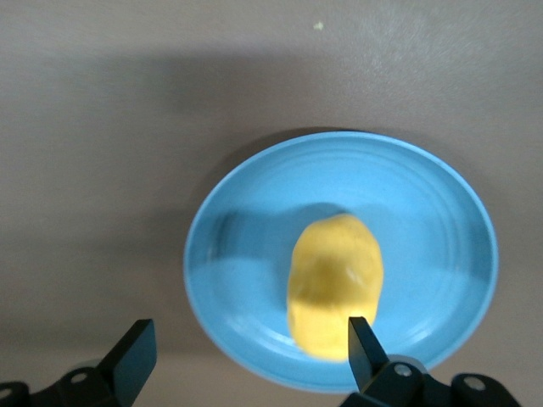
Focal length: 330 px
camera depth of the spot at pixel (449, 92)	18.5 cm.
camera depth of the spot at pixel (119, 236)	24.1 cm.
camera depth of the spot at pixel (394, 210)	20.9 cm.
